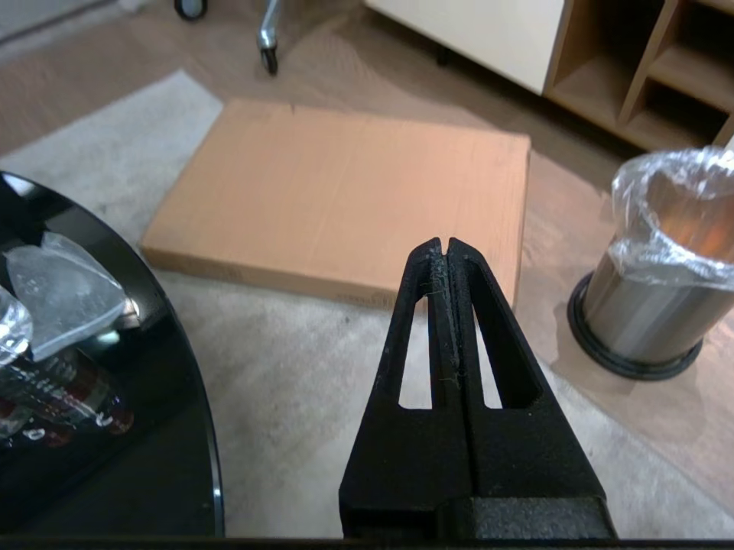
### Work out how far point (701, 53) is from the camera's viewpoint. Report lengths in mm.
860 mm

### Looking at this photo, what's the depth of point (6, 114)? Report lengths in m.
1.394 m

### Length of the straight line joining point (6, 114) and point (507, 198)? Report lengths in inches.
52.5 in

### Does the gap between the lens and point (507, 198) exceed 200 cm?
no

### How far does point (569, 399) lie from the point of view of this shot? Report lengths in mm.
800 mm

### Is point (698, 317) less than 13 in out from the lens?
no

